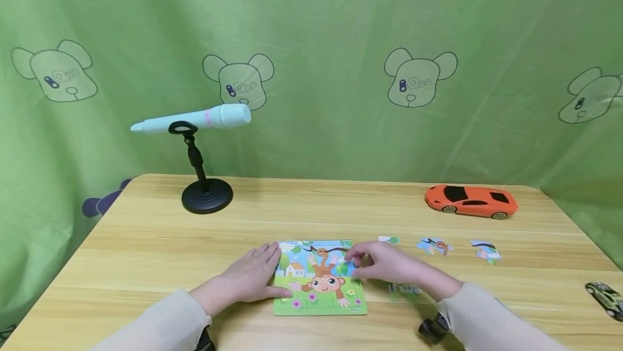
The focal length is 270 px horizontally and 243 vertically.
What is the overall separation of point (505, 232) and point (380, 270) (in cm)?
34.4

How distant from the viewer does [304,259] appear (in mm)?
504

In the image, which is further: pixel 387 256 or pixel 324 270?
pixel 324 270

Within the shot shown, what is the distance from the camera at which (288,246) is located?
0.524 metres

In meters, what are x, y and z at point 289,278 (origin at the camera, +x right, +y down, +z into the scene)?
(-0.039, 0.199, 0.473)

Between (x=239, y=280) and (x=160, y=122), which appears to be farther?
(x=160, y=122)

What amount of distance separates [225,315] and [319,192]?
33.6 cm

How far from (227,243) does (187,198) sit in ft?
0.537

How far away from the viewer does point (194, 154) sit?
0.528 m

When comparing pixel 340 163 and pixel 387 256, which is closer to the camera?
pixel 387 256

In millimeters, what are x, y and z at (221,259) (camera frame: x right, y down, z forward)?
(-166, 172, 495)

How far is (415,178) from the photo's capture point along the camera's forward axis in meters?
0.711

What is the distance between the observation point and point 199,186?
60.9 centimetres

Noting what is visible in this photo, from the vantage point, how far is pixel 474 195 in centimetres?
61.1

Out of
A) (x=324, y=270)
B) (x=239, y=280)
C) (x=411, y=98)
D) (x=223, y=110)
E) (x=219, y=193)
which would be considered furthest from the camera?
(x=219, y=193)

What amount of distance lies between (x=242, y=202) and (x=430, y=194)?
0.425m

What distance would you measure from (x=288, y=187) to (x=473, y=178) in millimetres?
456

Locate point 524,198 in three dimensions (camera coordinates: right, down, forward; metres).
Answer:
(0.483, 0.058, 0.661)

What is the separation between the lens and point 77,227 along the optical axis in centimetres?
56.1

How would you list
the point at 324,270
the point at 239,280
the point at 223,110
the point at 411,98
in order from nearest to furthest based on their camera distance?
1. the point at 239,280
2. the point at 223,110
3. the point at 324,270
4. the point at 411,98

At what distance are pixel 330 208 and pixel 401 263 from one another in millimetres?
229

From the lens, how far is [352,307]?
44.0 centimetres

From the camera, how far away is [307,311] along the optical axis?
432 mm
